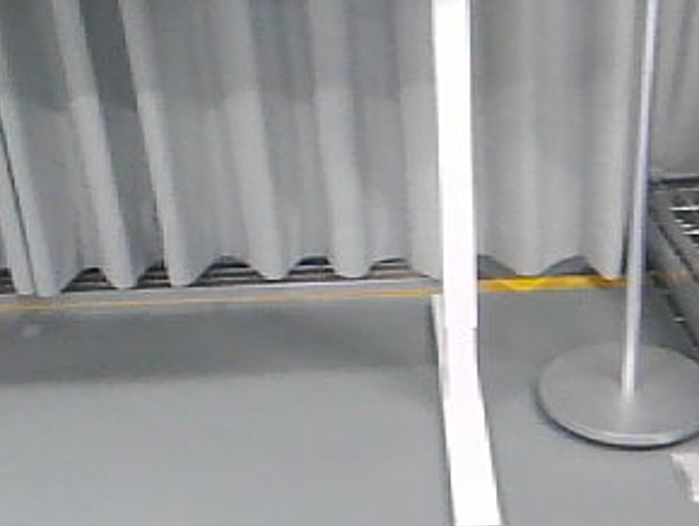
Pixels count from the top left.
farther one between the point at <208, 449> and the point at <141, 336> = the point at <141, 336>
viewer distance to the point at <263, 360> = 2.00 m
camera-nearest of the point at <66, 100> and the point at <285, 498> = the point at <285, 498>
